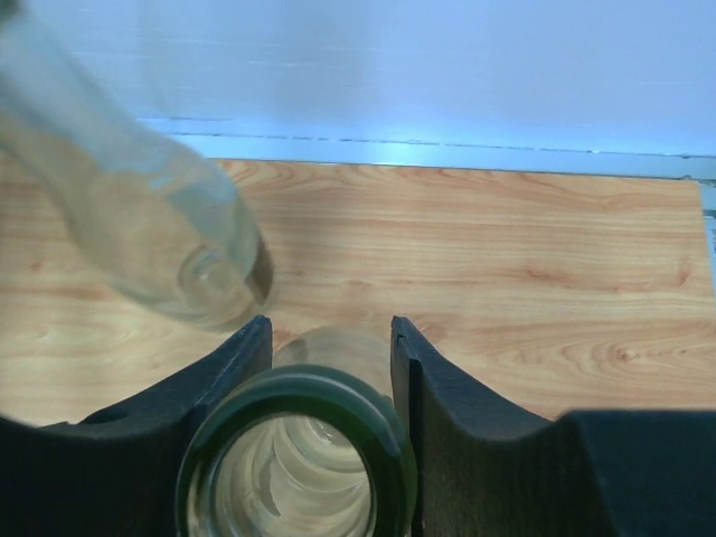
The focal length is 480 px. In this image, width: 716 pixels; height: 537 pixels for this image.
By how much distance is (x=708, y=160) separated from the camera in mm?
439

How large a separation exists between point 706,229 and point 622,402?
0.17m

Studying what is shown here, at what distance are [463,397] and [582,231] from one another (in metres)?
0.36

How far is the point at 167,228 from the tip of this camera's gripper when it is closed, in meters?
0.10

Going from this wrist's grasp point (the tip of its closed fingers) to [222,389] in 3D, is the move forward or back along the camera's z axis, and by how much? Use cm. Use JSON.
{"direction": "back", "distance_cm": 6.0}

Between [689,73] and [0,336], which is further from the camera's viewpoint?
[0,336]

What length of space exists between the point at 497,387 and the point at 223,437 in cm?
31.9

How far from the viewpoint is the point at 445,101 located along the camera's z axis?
0.37m

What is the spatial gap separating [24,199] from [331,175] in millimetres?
250

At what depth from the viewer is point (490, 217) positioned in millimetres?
399

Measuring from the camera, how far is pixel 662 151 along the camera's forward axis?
434 millimetres

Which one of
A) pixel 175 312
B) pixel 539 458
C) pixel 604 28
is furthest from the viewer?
pixel 604 28

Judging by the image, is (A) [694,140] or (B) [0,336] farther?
(A) [694,140]

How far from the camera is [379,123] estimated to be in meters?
0.40

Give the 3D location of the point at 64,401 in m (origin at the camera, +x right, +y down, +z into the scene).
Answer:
(-0.216, 0.097, 0.349)

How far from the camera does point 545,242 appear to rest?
0.40 m

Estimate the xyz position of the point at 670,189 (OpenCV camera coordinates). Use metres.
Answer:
(0.269, -0.068, 0.413)

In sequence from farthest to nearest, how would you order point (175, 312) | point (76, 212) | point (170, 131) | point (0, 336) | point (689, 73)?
point (170, 131)
point (0, 336)
point (689, 73)
point (175, 312)
point (76, 212)

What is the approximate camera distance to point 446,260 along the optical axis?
1.277ft

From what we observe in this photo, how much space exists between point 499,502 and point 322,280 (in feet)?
1.10

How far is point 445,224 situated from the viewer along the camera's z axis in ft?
1.30

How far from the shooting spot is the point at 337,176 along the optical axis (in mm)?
401

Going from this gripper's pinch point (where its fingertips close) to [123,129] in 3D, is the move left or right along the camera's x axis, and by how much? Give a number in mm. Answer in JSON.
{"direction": "left", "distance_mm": 69}

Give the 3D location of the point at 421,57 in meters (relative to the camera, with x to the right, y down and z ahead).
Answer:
(0.042, -0.139, 0.316)

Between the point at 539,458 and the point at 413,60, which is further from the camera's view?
the point at 413,60

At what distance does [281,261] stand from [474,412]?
318mm

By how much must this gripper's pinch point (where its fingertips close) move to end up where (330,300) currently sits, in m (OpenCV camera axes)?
(-0.013, 0.006, 0.228)
